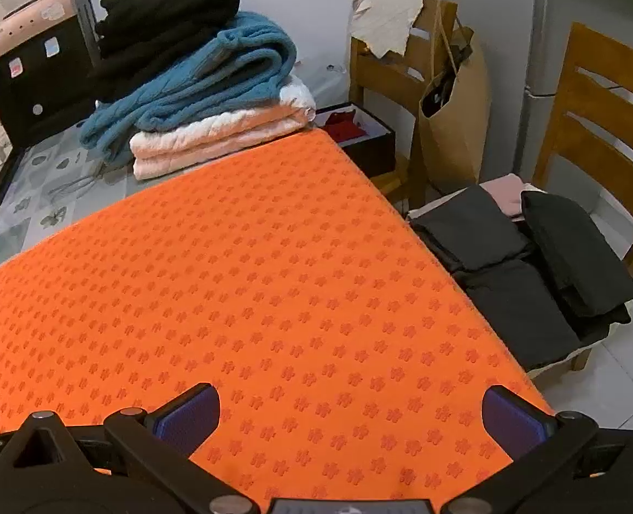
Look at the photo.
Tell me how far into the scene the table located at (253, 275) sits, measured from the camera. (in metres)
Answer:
0.405
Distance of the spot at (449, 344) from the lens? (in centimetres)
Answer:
31.5
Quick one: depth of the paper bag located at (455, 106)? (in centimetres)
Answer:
82.0
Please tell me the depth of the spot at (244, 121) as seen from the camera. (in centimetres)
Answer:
55.0
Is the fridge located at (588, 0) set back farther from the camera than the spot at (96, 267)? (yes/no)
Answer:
yes
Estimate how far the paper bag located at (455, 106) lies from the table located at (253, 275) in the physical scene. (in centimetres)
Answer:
65.6
